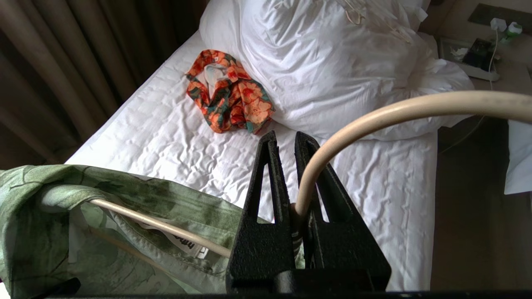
Can I get the width of the orange-and-dark-green garment at (228,99)?
Answer: around 9.3 inches
What's the straight distance from the orange-and-dark-green garment at (228,99) over to the bulky duvet at (332,62)?
Answer: around 14.7 inches
What's the distance from my viewpoint to the orange-and-dark-green garment at (228,99)?
Answer: around 37.4 inches
Hey, which is nearer the camera, the bulky duvet at (332,62) or the nightstand at (513,69)?
Answer: the bulky duvet
